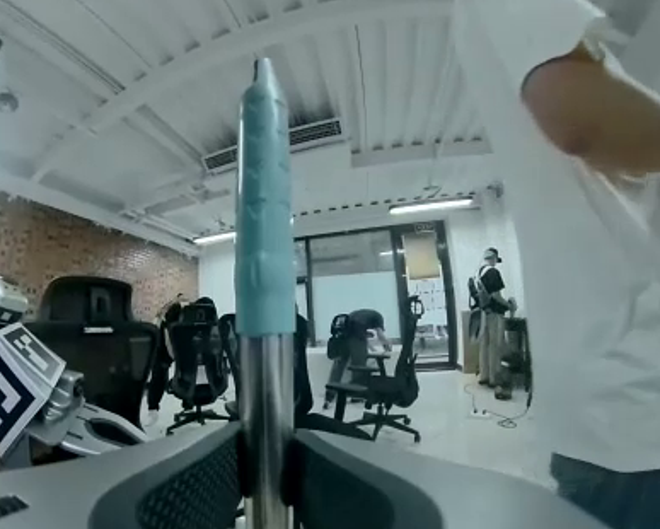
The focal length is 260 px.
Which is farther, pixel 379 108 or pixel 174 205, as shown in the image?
pixel 174 205

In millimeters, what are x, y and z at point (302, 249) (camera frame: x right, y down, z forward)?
(-515, -284, 4916)

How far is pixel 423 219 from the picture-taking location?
465.2 cm

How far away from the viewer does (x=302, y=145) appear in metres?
2.307

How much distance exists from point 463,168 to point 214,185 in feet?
10.674

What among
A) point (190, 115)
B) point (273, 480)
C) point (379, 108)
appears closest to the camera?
point (273, 480)

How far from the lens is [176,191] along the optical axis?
2.741m

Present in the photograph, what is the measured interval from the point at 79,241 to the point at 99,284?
2.898 m

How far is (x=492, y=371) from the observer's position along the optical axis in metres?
2.967

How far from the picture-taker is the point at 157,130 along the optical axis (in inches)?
75.81

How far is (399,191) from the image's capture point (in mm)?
4129

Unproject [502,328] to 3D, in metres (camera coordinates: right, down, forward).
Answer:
(2.253, 0.754, 3.087)

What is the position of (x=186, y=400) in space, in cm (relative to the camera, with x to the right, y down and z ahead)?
(-111.6, 108.7, 165.3)

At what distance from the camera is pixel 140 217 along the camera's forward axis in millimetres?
3126

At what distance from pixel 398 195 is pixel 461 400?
121.78 inches

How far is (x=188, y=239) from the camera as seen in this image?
4.240 metres

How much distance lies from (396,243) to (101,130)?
4.499 metres

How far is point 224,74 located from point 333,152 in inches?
47.28

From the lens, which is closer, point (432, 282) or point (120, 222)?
point (120, 222)

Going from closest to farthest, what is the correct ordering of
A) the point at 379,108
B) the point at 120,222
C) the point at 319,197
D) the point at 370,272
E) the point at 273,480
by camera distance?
1. the point at 273,480
2. the point at 379,108
3. the point at 120,222
4. the point at 319,197
5. the point at 370,272

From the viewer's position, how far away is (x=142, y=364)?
2.419 ft

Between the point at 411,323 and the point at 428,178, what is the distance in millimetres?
2600

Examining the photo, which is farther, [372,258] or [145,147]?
[372,258]
